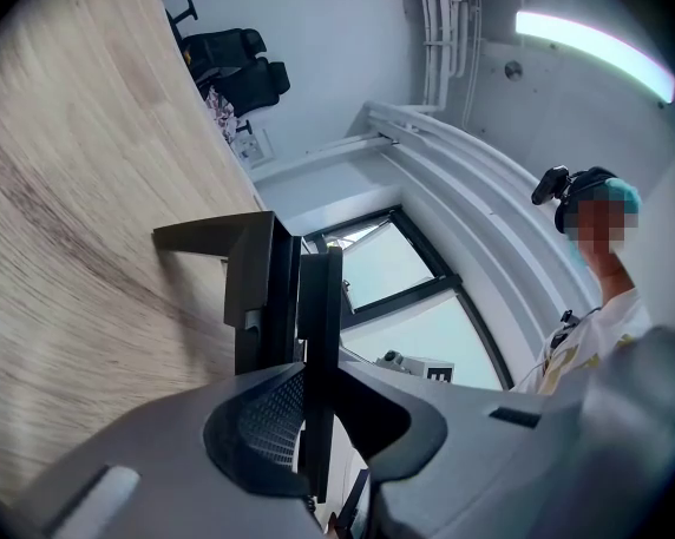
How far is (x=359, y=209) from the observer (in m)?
1.651

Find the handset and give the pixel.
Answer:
(321, 320)

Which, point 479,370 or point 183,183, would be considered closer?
point 183,183

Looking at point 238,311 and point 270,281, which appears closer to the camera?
point 238,311

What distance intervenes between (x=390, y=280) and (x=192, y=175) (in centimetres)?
155.1

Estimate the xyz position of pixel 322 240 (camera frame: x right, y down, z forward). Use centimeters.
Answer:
(-13.8, -28.1, 168.0)

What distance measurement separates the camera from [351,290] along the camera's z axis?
1680 millimetres

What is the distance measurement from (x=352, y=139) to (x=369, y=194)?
824 millimetres

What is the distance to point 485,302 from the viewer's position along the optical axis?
1052 mm

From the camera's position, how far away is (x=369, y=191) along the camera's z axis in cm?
154.6

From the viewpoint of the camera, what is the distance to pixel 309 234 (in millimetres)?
1680

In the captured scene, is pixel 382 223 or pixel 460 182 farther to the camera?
pixel 382 223

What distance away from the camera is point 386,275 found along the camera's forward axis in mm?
1602

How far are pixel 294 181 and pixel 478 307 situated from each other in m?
2.076

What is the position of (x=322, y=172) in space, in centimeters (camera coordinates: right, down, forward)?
(-15.0, -106.9, 184.3)

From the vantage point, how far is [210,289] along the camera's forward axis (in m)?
0.150

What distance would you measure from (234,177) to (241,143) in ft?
5.439

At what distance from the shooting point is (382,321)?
1244 millimetres
